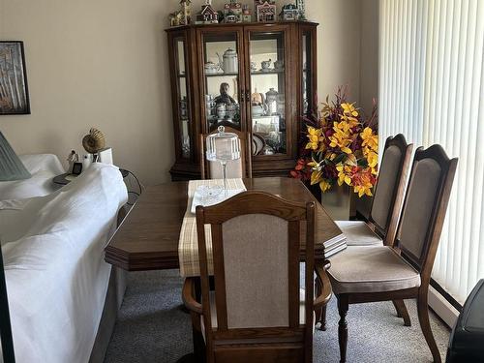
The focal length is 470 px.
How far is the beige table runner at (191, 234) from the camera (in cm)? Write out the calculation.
Edge pixels: (216, 178), (199, 276)
Actual span ≈ 35.8 cm
Span in the image = √((216 - 199)² + (276 - 178)²) = 99 px
Distance = focal length × actual span / span in the image = 470 × 35.8 / 99 = 170.0 cm
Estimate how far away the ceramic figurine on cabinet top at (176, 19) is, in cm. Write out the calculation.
Edge pixels: (175, 11), (175, 26)
Actual span ≈ 12.2 cm
Span in the image = 26 - 11 = 15 px
Distance = focal length × actual span / span in the image = 470 × 12.2 / 15 = 382.3 cm
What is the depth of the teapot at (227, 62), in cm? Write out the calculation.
Edge pixels: (228, 48), (228, 74)
Actual span ≈ 20.4 cm
Span in the image = 74 - 48 = 26 px
Distance = focal length × actual span / span in the image = 470 × 20.4 / 26 = 368.8 cm
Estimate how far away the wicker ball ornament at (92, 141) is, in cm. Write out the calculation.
Edge pixels: (93, 127), (93, 154)
Actual span ≈ 20.6 cm
Span in the image = 154 - 127 = 27 px
Distance = focal length × actual span / span in the image = 470 × 20.6 / 27 = 358.6 cm
